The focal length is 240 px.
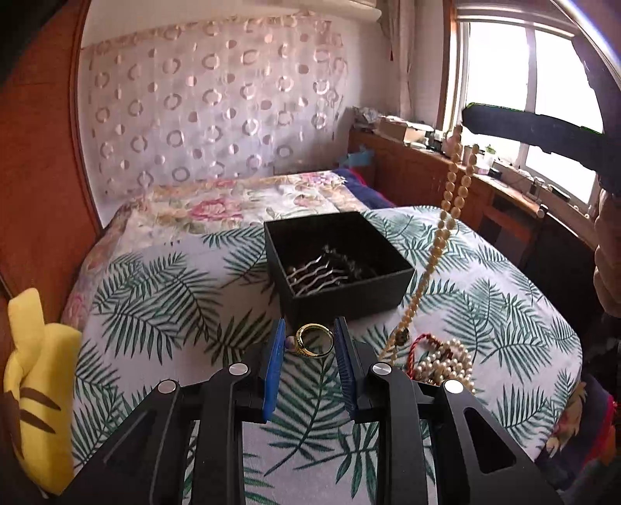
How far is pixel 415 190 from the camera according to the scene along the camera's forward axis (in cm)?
156.7

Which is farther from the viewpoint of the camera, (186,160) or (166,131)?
(186,160)

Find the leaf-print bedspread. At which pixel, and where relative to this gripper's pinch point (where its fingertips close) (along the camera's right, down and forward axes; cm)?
(155, 295), offset (-19.2, 0.4, 12.0)

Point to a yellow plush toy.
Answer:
(34, 389)

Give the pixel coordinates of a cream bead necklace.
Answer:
[446,218]

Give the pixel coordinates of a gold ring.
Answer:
(314, 341)

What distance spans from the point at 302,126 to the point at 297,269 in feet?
6.667

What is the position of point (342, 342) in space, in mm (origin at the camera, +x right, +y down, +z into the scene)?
(14, 33, 98)

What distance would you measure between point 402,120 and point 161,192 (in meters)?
1.846

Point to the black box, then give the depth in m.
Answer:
(338, 264), 0.282 m

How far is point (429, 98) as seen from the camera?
5.014 feet

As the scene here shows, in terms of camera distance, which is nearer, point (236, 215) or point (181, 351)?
point (181, 351)

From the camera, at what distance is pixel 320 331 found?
23.2cm

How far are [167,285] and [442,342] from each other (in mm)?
331

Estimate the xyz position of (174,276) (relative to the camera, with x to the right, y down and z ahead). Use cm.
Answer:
(-18.0, 1.6, 28.1)

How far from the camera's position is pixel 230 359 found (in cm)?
20.0

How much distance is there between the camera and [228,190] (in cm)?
121.8

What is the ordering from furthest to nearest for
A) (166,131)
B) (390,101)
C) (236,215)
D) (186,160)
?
(390,101) > (186,160) > (166,131) > (236,215)

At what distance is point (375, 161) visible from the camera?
1.868 metres

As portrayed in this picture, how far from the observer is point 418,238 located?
38.3 centimetres

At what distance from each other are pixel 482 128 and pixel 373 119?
7.163 feet

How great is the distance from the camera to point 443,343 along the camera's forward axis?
213mm
